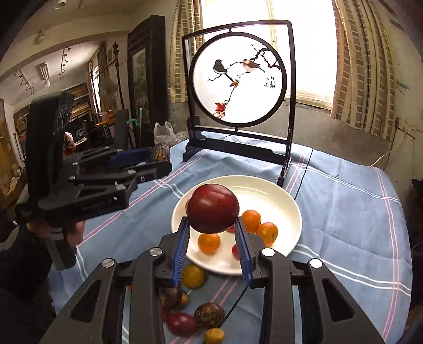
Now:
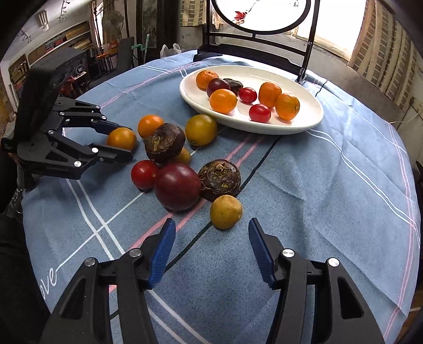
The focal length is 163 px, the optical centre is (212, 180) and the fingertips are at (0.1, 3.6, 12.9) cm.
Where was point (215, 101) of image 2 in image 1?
[202, 244]
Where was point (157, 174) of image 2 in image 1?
[167, 318]
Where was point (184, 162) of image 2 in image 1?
[184, 306]
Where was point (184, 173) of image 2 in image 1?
[184, 320]
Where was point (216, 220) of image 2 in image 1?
[208, 342]
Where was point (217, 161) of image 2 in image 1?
[206, 305]
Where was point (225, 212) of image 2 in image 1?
[212, 340]
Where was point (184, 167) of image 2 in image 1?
[184, 316]
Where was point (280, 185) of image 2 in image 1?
[255, 312]
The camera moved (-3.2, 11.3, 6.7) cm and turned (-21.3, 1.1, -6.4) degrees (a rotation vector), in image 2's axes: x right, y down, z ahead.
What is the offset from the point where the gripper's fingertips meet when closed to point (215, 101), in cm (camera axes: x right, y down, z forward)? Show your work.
In image 1: (202, 244)
Lens distortion: too large to triangulate
Estimated depth ≈ 20.8 cm
Right of the camera ≈ 0.4 cm
Down from the camera ≈ -10.9 cm
Offset = (right, down, depth) - fingertips = (0.4, -10.9, 20.8) - (0.1, 3.6, 12.9) = (0.3, -14.5, 7.9) cm
Between the fingers? no
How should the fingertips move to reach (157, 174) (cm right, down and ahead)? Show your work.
In image 1: (167, 318)
Lens distortion: too large to triangulate
Estimated depth ≈ 13.4 cm
Right of the camera ≈ -4.7 cm
Down from the camera ≈ -0.5 cm
Offset = (right, down, depth) - fingertips = (-4.7, -0.5, 13.4) - (0.1, 3.6, 12.9) = (-4.8, -4.1, 0.5) cm
Between the fingers? no
